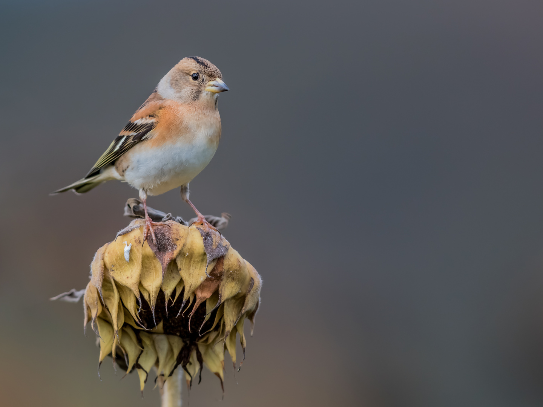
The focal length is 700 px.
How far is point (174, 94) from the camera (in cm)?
47.5
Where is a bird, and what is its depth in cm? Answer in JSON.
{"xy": [165, 138], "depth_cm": 44.7}
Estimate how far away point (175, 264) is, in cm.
36.2
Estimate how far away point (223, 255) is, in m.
0.36
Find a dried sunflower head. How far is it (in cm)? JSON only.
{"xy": [170, 300], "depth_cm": 37.4}
